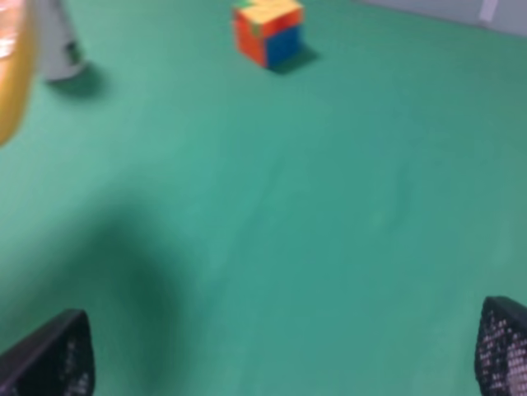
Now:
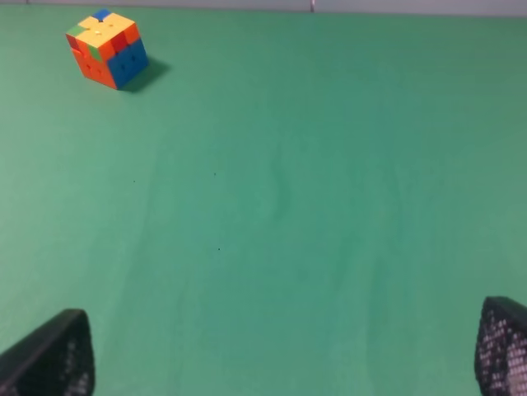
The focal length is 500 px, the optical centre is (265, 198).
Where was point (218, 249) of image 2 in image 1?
[328, 245]
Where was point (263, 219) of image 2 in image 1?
[381, 228]
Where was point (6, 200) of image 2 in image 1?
[148, 149]
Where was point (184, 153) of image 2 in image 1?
[315, 143]
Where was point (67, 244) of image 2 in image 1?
[191, 203]
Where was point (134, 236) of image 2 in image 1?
[252, 211]
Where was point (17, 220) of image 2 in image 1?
[153, 170]
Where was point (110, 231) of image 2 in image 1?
[231, 200]
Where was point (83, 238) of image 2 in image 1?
[206, 201]
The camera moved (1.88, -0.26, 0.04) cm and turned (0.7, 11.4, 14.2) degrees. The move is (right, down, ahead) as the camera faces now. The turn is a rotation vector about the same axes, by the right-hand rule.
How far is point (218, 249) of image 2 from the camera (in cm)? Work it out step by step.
Match in image 1: (328, 245)
Lens distortion: small
Without the rotation = (328, 245) rotated by (-0.7, -11.4, -14.2) degrees = (239, 246)
Parallax in x = 239 - 218 = 21 px
Pixels from centre = 239 - 265 = -26 px
Depth = (focal length * move right - pixels from centre * move ahead) / parallax = (500 * 1.88 - (-26) * 0.04) / 21 = (940 - (-1.04)) / 21 = 941.04 / 21 = 44.8 cm
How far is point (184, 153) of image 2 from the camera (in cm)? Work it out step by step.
Match in image 1: (315, 143)
Lens distortion: small
Without the rotation = (315, 143) rotated by (-0.7, -11.4, -14.2) degrees = (202, 151)
Parallax in x = 202 - 184 = 18 px
Pixels from centre = 202 - 265 = -63 px
Depth = (focal length * move right - pixels from centre * move ahead) / parallax = (500 * 1.88 - (-63) * 0.04) / 18 = (940 - (-2.52)) / 18 = 942.52 / 18 = 52.4 cm
